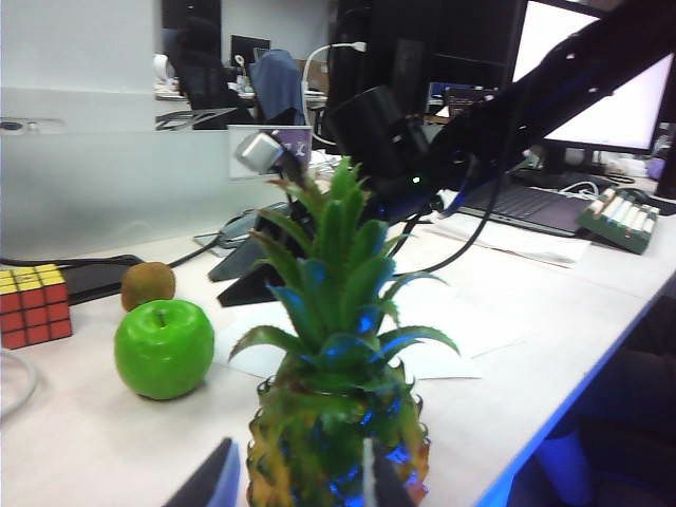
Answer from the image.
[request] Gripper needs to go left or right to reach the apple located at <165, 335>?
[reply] left
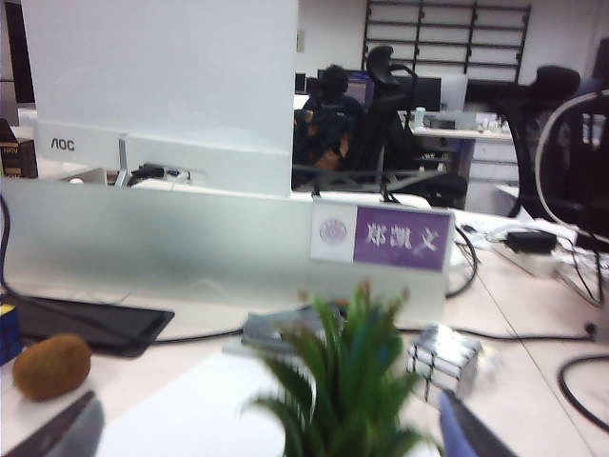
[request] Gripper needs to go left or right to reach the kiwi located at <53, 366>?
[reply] left
